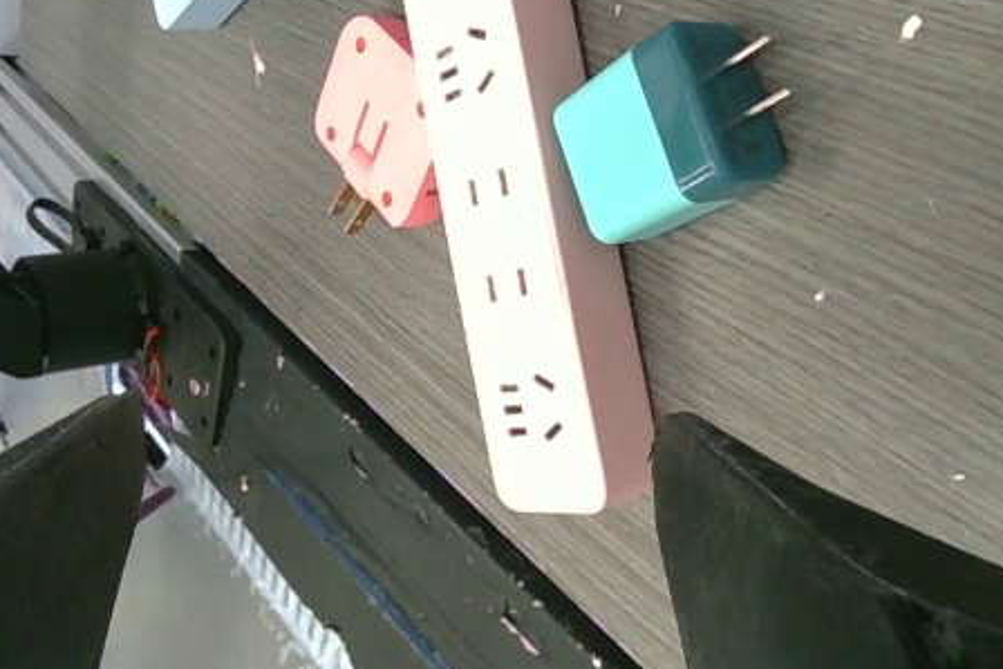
### If I tell you to grab whichever is farther left in the image, which do you take, the teal plug at [663, 128] or the pink plug at [372, 135]?
The pink plug

### From the camera's perspective, is 'to the left of the teal plug at [663, 128]' a wrong description of where the pink plug at [372, 135] is?
No

### Someone ordered these by distance from the lens, farthest first: the pink plug at [372, 135], then the teal plug at [663, 128]. Is that correct or wrong?
Correct

